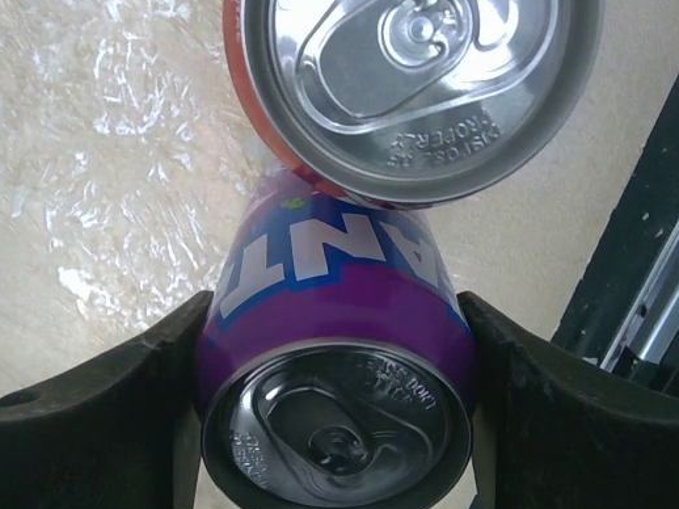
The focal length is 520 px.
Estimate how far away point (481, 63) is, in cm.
7.6
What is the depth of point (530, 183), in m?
0.20
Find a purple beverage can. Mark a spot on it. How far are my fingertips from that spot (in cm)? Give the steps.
Where the fingertips would meet: pixel (338, 304), depth ≈ 15.0 cm
Purple beverage can: pixel (336, 373), depth ≈ 9.6 cm
Ahead = object depth − fingertip depth = 9.6 − 15.0 = -5.4 cm
Right of the fingertips ≈ 0.0 cm
Down from the fingertips ≈ 0.7 cm
Straight-line distance = √(ahead² + right² + down²) = √((-5.4)² + 0.0² + 0.7²) = 5.4 cm
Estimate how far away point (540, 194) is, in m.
0.20
